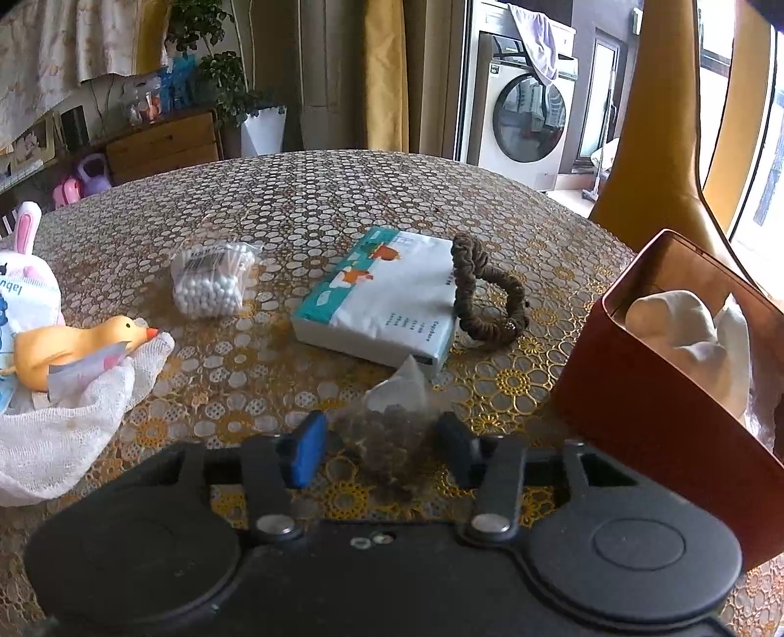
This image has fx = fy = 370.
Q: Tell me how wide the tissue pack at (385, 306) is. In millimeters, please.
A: 79 mm
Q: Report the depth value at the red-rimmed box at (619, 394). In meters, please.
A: 0.14 m
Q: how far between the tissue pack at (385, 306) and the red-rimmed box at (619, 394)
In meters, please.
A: 0.13 m
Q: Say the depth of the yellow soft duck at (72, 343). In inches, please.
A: 6 in
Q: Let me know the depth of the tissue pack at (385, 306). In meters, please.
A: 0.20 m
